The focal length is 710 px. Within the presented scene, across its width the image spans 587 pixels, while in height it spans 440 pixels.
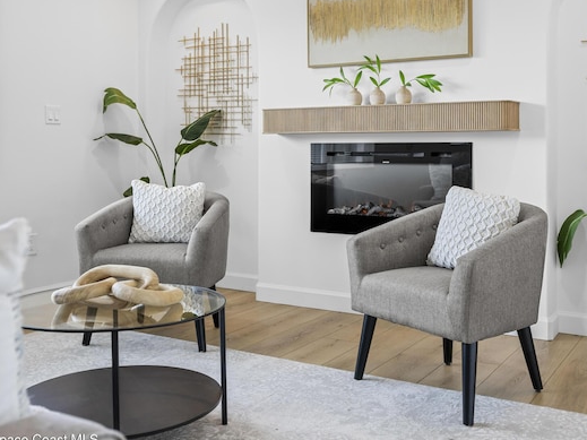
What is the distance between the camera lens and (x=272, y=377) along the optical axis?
9.89 feet

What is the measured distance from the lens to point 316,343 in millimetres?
3606

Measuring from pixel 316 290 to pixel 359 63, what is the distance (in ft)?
4.60

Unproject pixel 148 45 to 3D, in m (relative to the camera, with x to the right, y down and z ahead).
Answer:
(-1.06, -1.28, 5.24)

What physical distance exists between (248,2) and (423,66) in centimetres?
133

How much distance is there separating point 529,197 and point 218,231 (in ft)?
5.35

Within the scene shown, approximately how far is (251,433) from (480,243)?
119cm

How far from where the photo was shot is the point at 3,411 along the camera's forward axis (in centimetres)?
93

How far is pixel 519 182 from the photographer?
373cm

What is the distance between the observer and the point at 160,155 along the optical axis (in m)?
5.34

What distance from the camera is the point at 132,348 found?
348 cm

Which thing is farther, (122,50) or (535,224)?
(122,50)

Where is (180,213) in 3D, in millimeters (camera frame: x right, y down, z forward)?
(-610, -37, 3852)

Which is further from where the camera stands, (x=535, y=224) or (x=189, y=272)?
(x=189, y=272)

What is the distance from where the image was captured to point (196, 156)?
5.19m

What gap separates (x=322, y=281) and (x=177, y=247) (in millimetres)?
1094

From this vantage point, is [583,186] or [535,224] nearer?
[535,224]

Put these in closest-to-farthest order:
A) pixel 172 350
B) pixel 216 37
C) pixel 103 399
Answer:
pixel 103 399 → pixel 172 350 → pixel 216 37

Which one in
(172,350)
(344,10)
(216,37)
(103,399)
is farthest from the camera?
(216,37)

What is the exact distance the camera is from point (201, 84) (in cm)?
512

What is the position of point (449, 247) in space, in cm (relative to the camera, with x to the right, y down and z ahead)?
(65, 11, 297)

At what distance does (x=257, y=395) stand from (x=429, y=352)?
1.02 meters

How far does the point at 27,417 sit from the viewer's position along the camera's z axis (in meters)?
0.98
